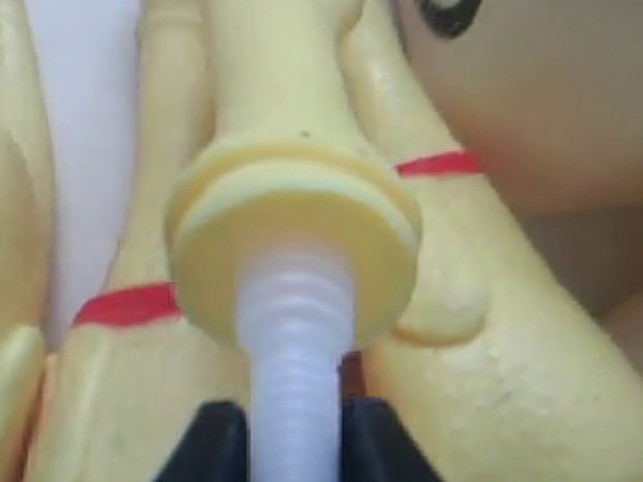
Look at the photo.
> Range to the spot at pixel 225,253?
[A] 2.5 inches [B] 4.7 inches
B
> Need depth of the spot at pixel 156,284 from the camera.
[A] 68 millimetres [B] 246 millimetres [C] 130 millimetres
B
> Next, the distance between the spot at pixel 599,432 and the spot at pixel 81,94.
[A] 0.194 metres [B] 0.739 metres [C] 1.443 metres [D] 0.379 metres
A
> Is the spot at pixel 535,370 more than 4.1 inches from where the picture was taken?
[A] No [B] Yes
B
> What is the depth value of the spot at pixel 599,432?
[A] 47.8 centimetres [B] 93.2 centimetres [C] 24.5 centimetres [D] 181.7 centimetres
C
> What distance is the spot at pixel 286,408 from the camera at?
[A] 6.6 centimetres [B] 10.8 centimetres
B
